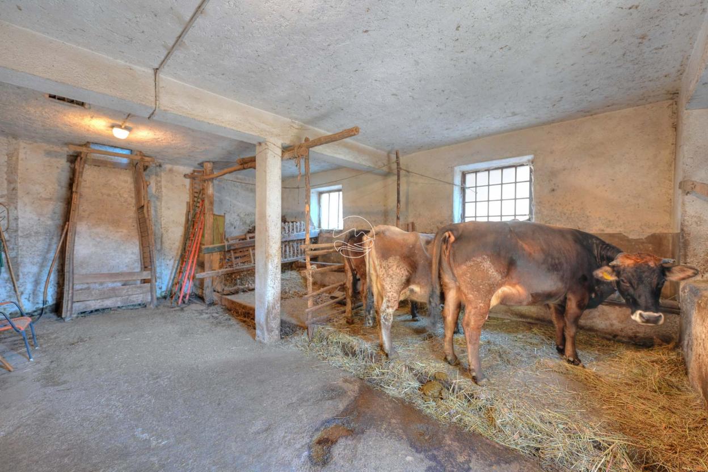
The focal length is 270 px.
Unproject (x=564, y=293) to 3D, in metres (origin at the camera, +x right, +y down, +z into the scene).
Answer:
(2.10, 0.57, 2.66)

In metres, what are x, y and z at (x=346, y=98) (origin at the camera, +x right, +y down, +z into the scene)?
(-0.08, -1.62, 3.16)

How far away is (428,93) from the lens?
3027 mm

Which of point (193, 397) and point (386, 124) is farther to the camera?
point (386, 124)

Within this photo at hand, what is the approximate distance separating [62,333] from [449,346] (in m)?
5.31

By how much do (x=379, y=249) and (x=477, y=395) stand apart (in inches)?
62.9

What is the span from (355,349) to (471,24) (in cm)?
326

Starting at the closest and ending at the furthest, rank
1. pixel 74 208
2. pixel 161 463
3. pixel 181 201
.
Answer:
pixel 161 463 < pixel 74 208 < pixel 181 201

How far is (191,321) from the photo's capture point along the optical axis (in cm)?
446

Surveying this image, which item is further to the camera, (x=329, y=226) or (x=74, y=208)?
(x=329, y=226)

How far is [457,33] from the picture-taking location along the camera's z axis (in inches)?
82.0

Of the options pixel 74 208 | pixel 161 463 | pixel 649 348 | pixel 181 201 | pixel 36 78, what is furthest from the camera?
pixel 181 201

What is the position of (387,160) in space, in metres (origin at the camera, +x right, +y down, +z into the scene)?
(0.67, -1.53, 5.39)

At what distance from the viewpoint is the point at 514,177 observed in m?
4.41

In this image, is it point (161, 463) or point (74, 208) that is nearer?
point (161, 463)

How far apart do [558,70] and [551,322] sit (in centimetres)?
304

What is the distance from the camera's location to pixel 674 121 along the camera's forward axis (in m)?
3.09

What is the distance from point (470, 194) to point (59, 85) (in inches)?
207

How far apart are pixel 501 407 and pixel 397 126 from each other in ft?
11.6

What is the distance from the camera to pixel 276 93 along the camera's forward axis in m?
3.05

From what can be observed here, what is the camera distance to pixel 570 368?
2.55 meters

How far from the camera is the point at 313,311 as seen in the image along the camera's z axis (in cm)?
358

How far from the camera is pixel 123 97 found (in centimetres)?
249
